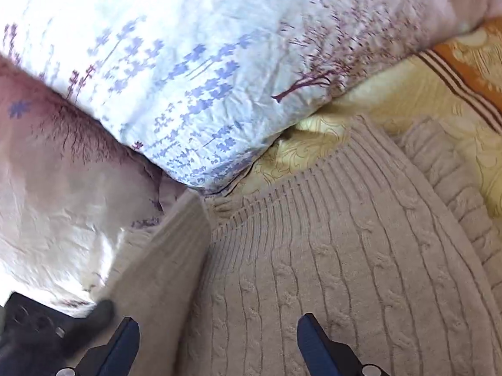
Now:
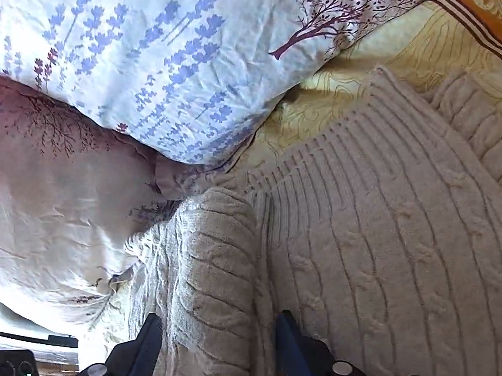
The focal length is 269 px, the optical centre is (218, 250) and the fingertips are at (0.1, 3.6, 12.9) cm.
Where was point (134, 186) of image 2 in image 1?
[139, 201]
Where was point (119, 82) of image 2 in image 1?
[143, 105]
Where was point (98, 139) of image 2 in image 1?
[113, 153]
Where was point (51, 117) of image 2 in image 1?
[74, 126]
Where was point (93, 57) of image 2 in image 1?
[125, 80]
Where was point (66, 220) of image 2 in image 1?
[72, 223]
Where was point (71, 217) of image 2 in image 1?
[77, 221]
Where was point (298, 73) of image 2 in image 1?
[295, 116]
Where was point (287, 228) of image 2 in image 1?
[272, 241]
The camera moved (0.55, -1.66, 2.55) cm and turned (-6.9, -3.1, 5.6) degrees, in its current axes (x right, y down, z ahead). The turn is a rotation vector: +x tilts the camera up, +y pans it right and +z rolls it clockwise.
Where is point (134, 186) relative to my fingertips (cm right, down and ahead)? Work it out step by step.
In image 1: (139, 201)
Lens distortion: too large to triangulate
Estimated depth ≈ 24.5 cm
Right of the camera ≈ -8.0 cm
Down from the camera ≈ -6.2 cm
Offset = (right, down, depth) - fingertips = (-8.0, -6.2, 24.5) - (0.1, 3.6, 12.9) = (-8.1, -9.8, 11.6) cm
Between the fingers? no
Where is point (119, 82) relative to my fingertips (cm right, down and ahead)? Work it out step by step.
In image 1: (143, 105)
Lens distortion: too large to triangulate
Estimated depth ≈ 14.0 cm
Right of the camera ≈ -6.4 cm
Down from the camera ≈ -10.9 cm
Offset = (right, down, depth) - fingertips = (-6.4, -10.9, 14.0) - (0.1, 3.6, 12.9) = (-6.5, -14.5, 1.1) cm
Between the fingers? no
